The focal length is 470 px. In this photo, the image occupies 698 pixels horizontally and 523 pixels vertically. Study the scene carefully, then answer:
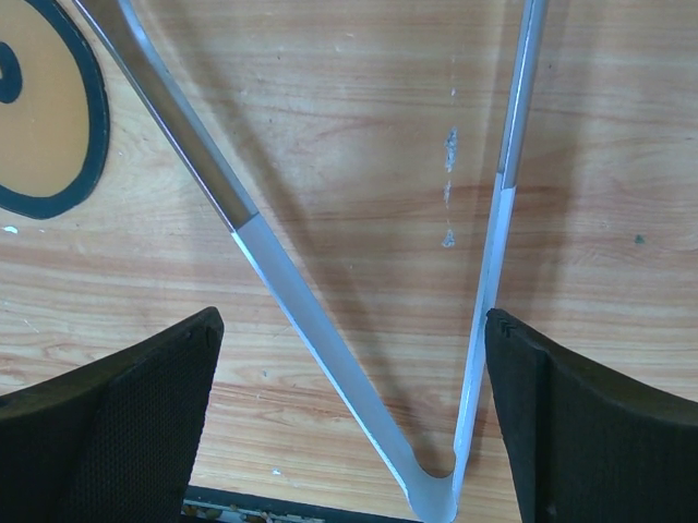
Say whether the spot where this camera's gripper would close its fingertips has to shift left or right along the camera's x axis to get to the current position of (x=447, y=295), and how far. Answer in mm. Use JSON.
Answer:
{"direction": "right", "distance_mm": 36}

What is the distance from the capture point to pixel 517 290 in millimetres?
172

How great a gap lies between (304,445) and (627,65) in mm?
200

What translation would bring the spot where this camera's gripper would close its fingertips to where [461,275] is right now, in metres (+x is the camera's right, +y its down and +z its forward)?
(0.041, -0.014, 0.025)

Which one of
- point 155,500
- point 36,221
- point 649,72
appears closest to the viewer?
point 155,500

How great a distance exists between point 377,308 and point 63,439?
0.414ft

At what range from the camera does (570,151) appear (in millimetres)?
150

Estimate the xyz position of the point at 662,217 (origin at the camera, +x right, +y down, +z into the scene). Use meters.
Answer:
(0.105, -0.015, 0.151)

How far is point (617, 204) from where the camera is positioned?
153 mm

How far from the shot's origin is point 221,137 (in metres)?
0.174

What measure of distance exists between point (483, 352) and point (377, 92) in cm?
10.5

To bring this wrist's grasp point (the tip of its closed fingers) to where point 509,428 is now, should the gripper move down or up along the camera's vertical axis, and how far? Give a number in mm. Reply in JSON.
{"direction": "down", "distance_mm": 25}

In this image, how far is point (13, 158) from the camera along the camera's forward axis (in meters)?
0.196

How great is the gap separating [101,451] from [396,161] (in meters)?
0.121

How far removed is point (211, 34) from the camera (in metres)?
0.161

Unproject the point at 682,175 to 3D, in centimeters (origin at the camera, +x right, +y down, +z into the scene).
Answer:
(10.8, -2.8, 14.5)

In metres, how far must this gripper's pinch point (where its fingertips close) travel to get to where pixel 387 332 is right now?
0.045

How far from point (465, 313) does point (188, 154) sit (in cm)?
11.4

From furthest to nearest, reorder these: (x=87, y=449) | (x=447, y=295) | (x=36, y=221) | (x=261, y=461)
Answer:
(x=261, y=461), (x=36, y=221), (x=447, y=295), (x=87, y=449)

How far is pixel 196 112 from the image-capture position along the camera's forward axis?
173 mm

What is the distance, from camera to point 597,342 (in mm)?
173

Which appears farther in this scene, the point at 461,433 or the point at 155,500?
the point at 461,433

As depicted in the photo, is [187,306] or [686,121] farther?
[187,306]

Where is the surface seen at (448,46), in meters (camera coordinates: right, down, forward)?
(0.032, -0.068, 0.146)

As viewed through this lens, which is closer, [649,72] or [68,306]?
[649,72]

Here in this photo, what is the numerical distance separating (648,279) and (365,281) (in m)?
0.102

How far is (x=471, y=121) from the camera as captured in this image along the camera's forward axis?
15.3cm
